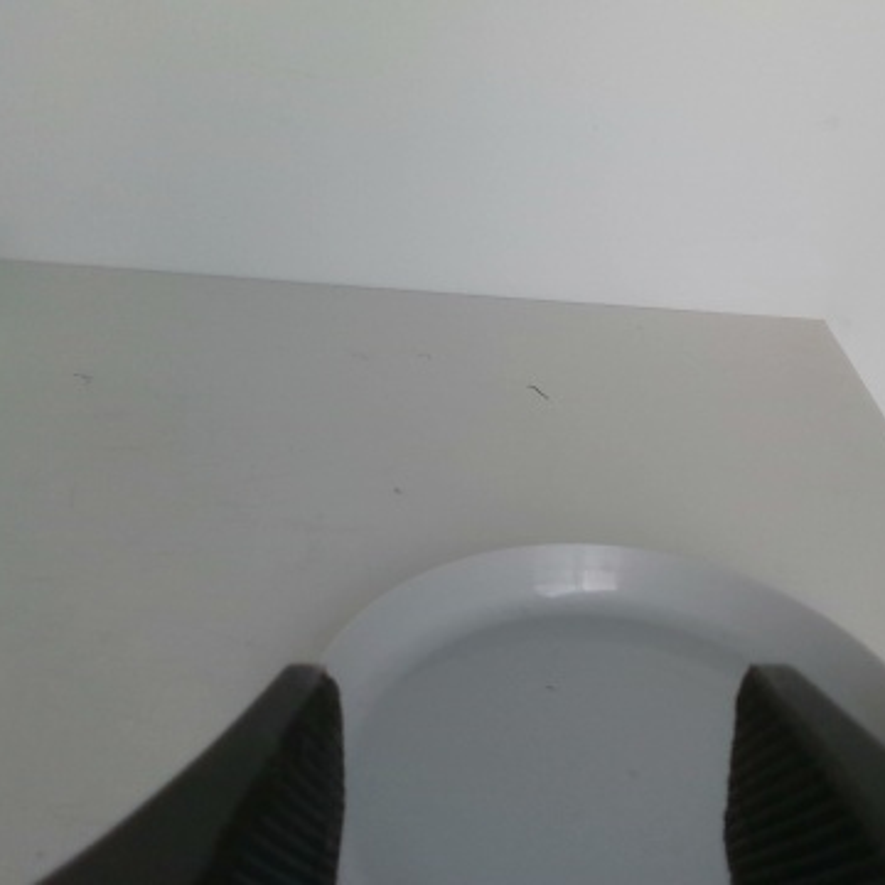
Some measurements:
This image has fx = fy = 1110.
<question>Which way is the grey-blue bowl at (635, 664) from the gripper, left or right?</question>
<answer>right</answer>
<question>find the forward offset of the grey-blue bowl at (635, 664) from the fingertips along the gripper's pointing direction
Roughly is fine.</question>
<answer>22 cm</answer>
